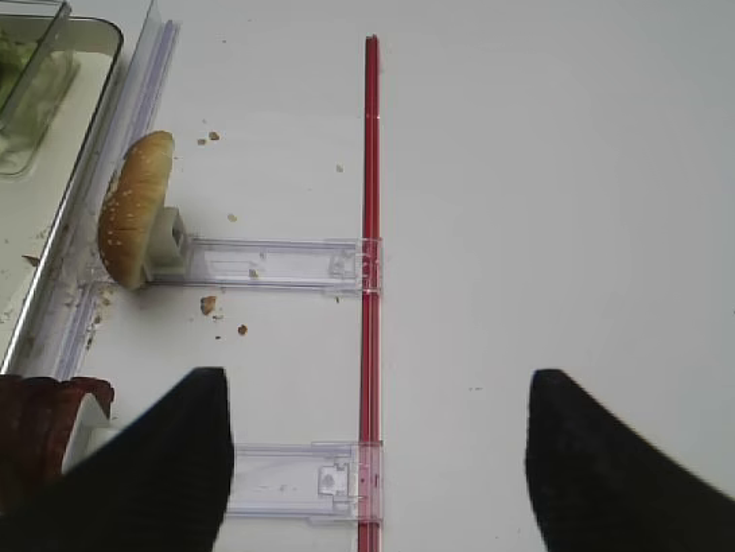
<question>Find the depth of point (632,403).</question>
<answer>around 14.5 in</answer>
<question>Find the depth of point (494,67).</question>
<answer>around 20.6 in</answer>
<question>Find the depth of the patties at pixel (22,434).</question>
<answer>around 11.1 in</answer>
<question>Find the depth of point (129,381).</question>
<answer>around 14.2 in</answer>
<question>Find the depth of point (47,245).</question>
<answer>around 15.0 in</answer>
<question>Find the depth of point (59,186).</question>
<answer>around 17.0 in</answer>
